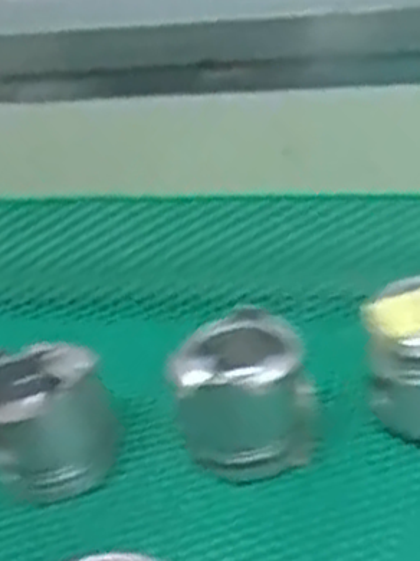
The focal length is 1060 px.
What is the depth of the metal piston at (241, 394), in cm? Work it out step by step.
Endpoints: (241, 306), (241, 482)
Actual size: about 12.9 cm
Apparent size = 482 - 306 = 176 px
Depth = focal length * actual size / apparent size = 1060 * 12.9 / 176 = 77.7 cm
